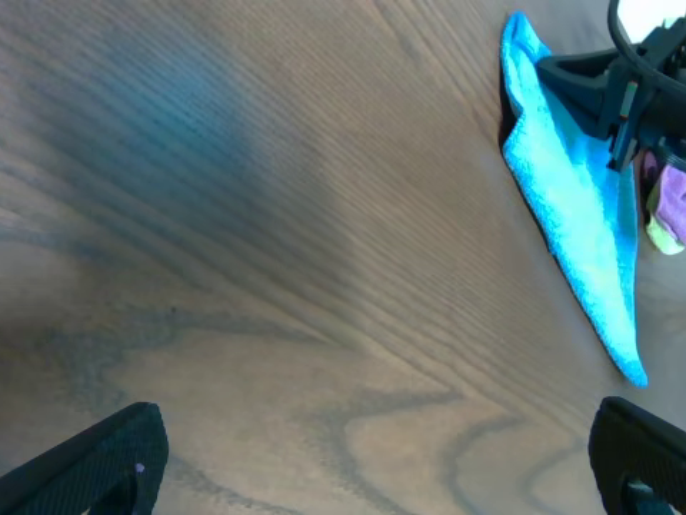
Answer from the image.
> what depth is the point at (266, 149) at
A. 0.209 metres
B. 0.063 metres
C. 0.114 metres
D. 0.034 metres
A. 0.209 metres
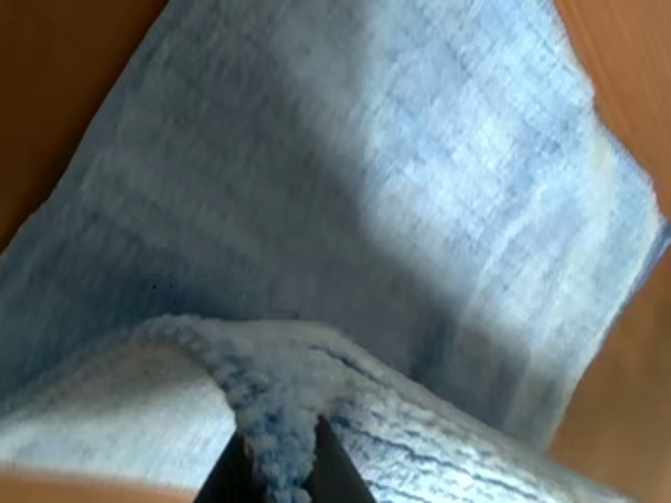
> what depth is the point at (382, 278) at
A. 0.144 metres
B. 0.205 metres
B. 0.205 metres
